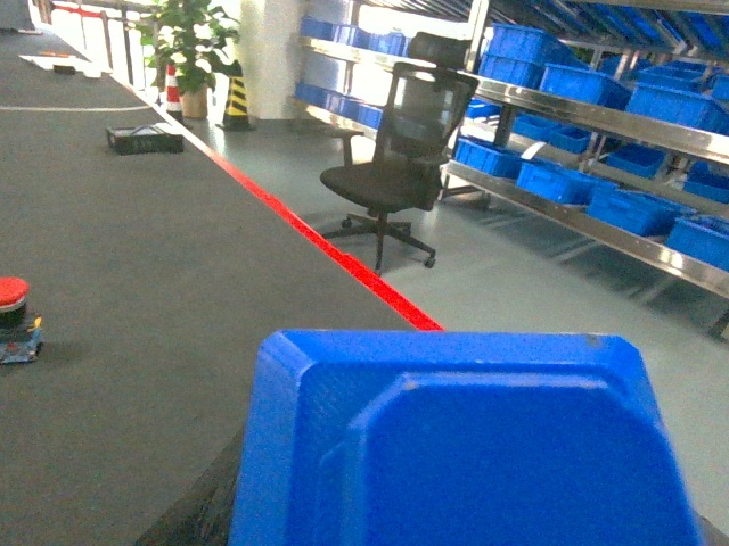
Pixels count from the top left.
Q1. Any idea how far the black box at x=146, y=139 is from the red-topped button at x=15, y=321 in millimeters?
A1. Looks like 715 millimetres.

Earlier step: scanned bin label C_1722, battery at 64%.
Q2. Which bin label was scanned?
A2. The scanned bin label was C_1722.

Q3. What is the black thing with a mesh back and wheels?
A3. It is an office swivel chair.

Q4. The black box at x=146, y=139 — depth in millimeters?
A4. Approximately 1022 millimetres.

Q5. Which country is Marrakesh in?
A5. Morocco

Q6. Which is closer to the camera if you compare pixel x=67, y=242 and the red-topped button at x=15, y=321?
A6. The red-topped button at x=15, y=321, it seems.

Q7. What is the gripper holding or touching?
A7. Nothing that can be seen

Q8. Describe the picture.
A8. A large blue object fills the lower foreground over a dark grey surface with a red-topped item on the left, while a black office chair, shelves of blue bins and a potted plant stand behind.

